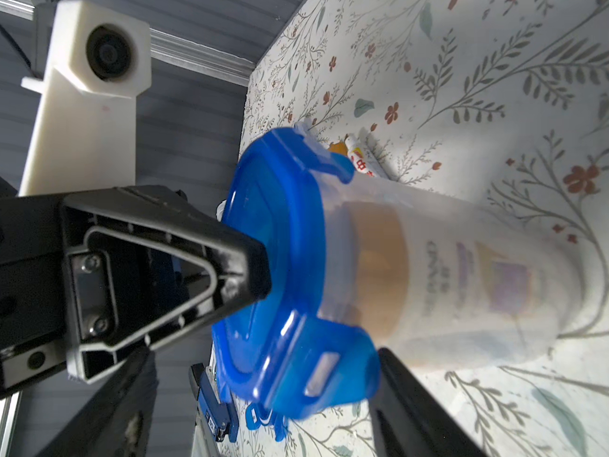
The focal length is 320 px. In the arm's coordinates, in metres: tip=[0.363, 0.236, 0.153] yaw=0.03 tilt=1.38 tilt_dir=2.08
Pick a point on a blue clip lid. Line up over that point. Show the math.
Blue clip lid: pixel (274, 339)
Going straight down, the gripper lands at: (563, 384)
Offset right in the picture ≈ 0.013 m, ignoring height (the point only appears left of the landing spot because of the viewpoint)
Offset up in the picture ≈ 0.005 m
Picture right, in the arm's axes = (cos(yaw), sin(yaw)) = (cos(0.03), sin(0.03)) = (1.000, 0.030)
Picture up, in the arm's axes = (-sin(yaw), cos(yaw)) = (-0.030, 1.000)
Move = offset right × picture right + offset up × picture up = 0.013 × (1.000, 0.030) + 0.005 × (-0.030, 1.000) = (0.013, 0.005) m
Target = tip + move = (0.363, 0.236) + (0.013, 0.005) = (0.376, 0.241) m
Length of the move = √(0.013² + 0.005²) = 0.014 m
Already lined up (within 0.02 m)? 0.014 < 0.02, so yes
